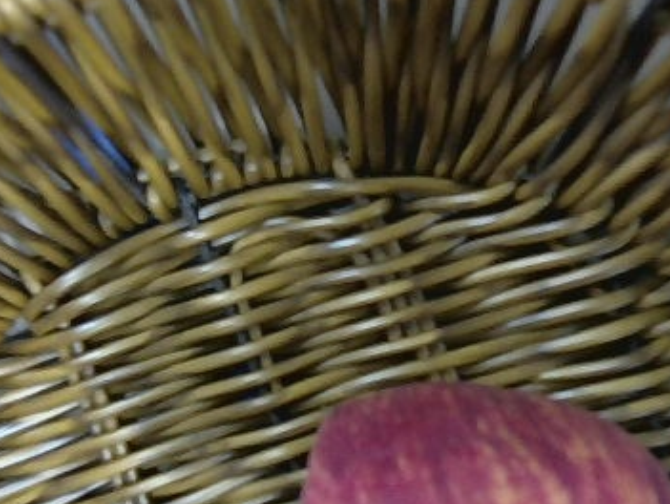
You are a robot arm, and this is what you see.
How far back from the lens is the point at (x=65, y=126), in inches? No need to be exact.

about 6 inches

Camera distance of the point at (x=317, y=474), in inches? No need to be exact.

about 5 inches

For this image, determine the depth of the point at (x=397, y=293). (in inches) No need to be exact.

about 7 inches

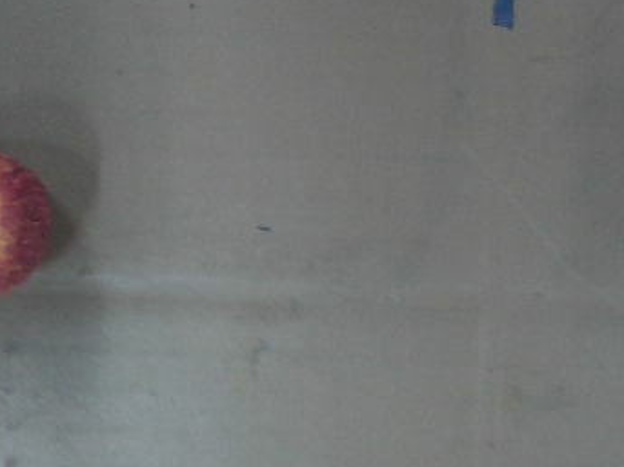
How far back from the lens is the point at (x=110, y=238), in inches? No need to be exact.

about 17 inches

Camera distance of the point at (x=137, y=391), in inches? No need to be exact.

about 17 inches

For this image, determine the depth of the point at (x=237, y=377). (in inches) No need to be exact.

about 17 inches

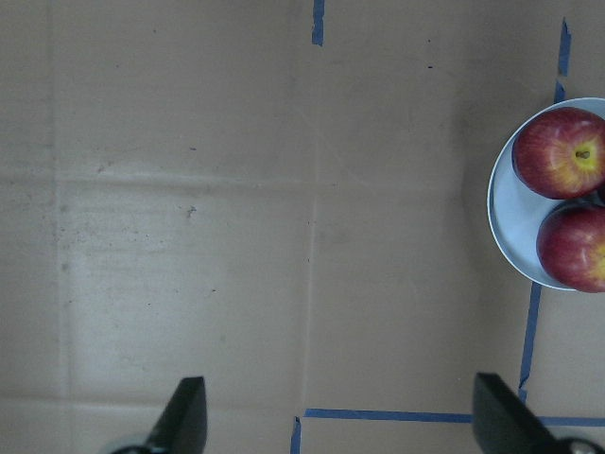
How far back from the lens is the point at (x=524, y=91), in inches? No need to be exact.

about 17 inches

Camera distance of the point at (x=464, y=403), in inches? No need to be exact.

about 18 inches

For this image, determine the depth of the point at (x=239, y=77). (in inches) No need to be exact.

about 16 inches

